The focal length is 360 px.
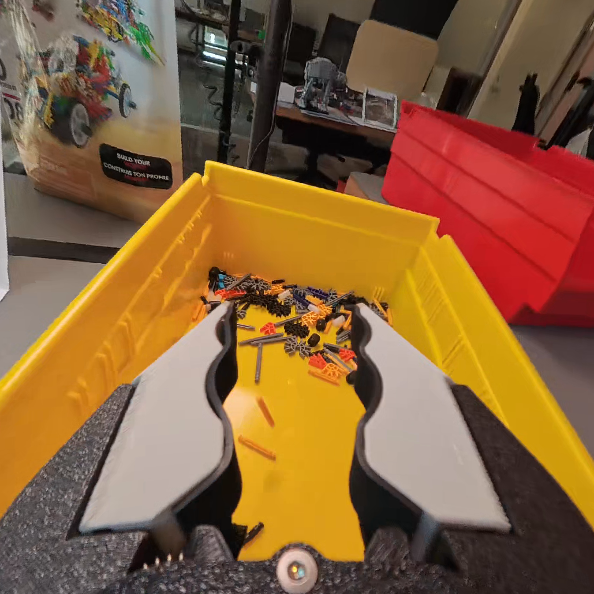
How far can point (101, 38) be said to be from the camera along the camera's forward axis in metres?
0.327

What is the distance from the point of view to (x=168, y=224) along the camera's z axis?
235 millimetres

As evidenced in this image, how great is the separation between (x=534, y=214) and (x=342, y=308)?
0.553ft

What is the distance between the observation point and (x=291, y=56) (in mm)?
3215

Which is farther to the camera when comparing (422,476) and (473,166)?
(473,166)

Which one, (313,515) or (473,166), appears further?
(473,166)

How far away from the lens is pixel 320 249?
350 millimetres

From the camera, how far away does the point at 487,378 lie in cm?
19.8

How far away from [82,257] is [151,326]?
0.593 ft

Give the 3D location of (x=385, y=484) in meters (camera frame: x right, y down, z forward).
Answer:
(0.017, 0.036, 0.064)

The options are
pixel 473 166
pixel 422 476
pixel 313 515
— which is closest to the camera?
pixel 422 476

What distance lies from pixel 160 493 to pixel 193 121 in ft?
10.919

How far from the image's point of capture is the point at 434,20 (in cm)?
152.3

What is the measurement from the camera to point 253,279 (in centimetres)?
36.0

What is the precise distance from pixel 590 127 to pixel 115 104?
318.1 cm

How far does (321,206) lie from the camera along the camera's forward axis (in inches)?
12.94

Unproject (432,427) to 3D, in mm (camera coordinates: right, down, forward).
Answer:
(31, 30, 78)

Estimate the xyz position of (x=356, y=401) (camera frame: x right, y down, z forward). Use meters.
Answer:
(0.045, 0.083, 0.263)

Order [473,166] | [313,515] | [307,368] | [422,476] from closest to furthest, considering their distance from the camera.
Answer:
1. [422,476]
2. [313,515]
3. [307,368]
4. [473,166]

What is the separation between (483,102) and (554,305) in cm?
456.5

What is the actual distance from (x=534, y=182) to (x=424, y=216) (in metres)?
0.085

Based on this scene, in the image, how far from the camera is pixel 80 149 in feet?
1.255
